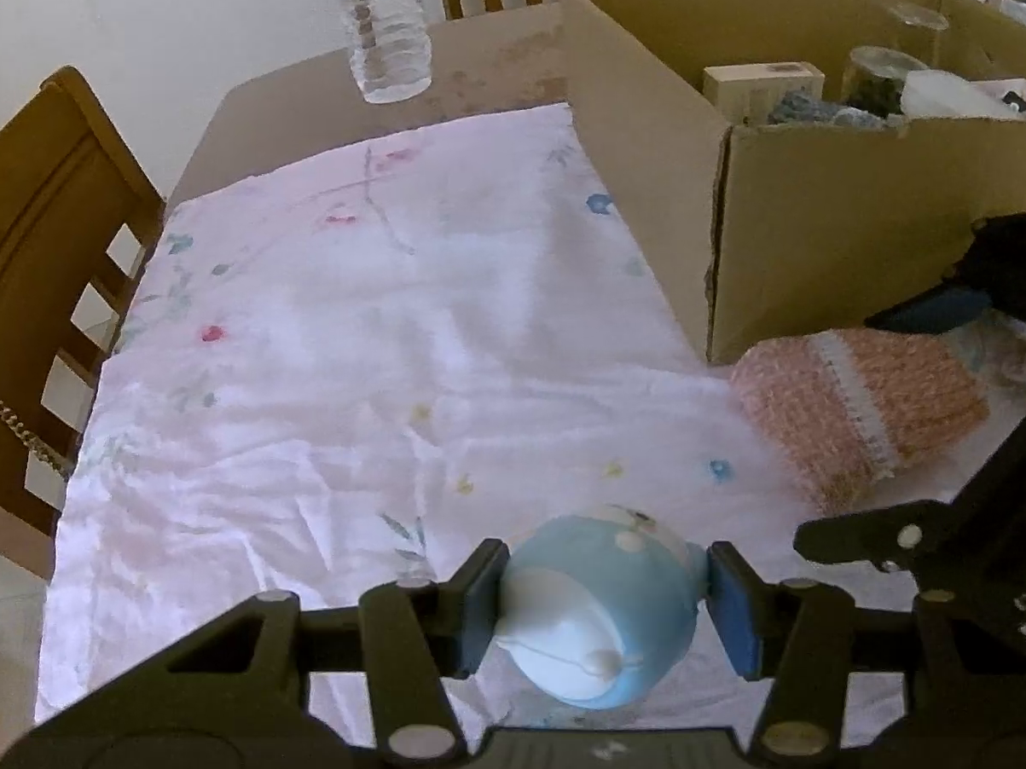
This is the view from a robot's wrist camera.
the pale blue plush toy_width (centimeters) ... 4.1
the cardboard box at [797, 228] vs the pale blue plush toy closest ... pale blue plush toy
